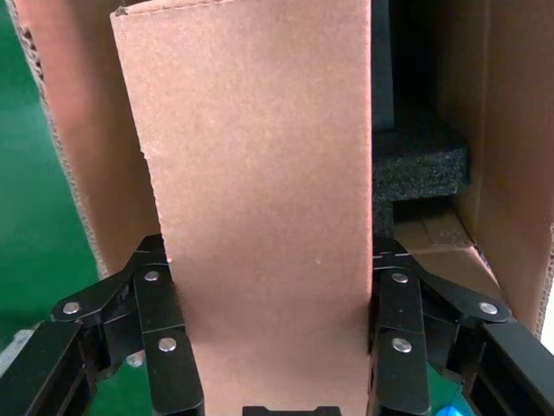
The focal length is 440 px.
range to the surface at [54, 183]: 50.1 in
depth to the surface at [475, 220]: 14.8 in
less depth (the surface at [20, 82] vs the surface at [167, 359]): the surface at [167, 359]
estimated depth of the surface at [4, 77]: 44.1 in
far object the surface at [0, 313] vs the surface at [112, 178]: the surface at [0, 313]
